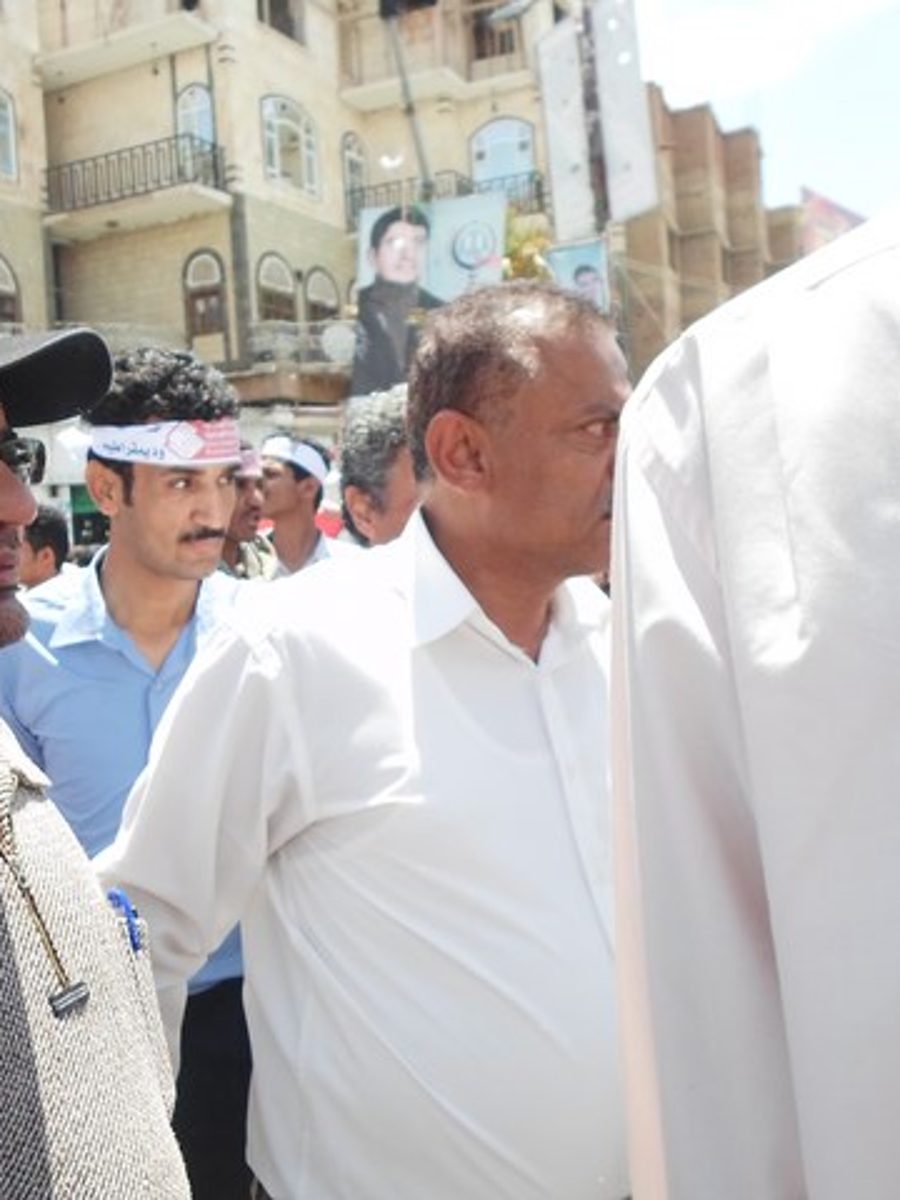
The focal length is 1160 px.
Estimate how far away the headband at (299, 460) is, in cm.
315.0
